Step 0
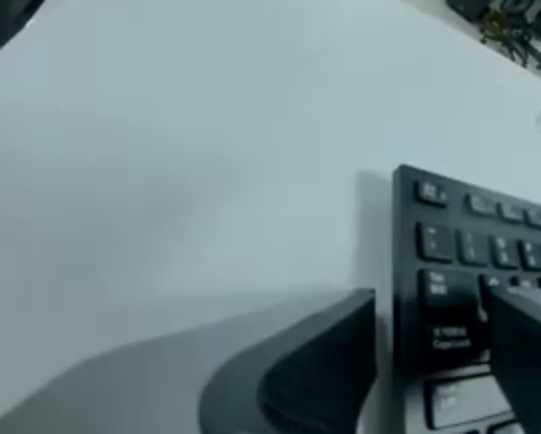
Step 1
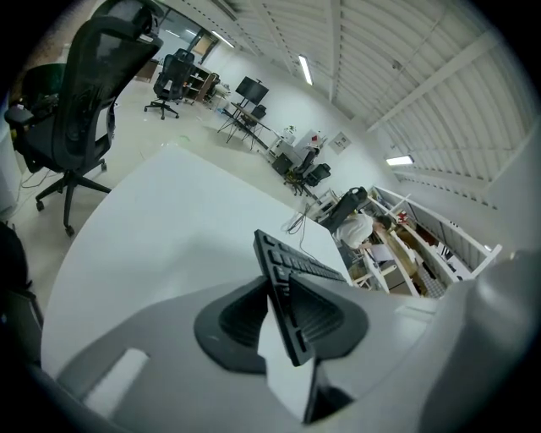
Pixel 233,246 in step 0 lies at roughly 136mm from the camera.
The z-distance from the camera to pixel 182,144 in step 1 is 1418mm.
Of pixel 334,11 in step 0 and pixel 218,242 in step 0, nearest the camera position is pixel 218,242 in step 0.
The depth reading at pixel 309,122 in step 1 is 3406mm.
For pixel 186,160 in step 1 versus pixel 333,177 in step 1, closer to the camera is pixel 186,160 in step 1.
